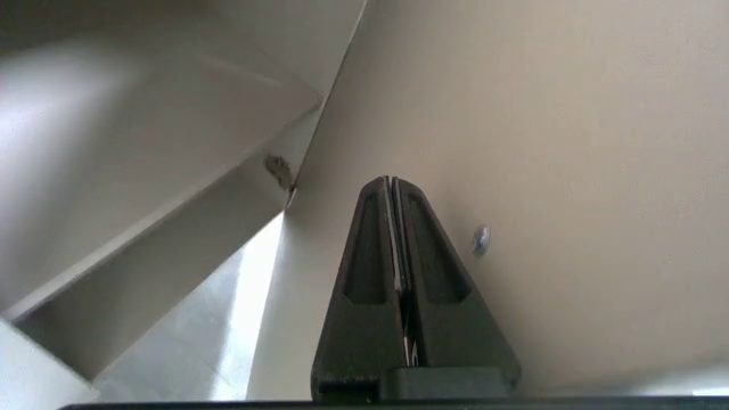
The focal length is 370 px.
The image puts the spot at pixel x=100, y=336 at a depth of 19.5 inches.
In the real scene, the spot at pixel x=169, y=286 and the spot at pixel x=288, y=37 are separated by 15.8 inches, point to point.
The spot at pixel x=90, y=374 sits 18.6 inches from the camera.
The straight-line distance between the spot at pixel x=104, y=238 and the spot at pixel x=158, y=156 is 3.8 inches.
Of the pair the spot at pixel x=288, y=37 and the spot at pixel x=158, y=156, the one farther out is the spot at pixel x=288, y=37.
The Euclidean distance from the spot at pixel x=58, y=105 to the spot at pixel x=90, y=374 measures 13.5 inches.
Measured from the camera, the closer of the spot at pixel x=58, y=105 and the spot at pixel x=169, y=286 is the spot at pixel x=58, y=105.
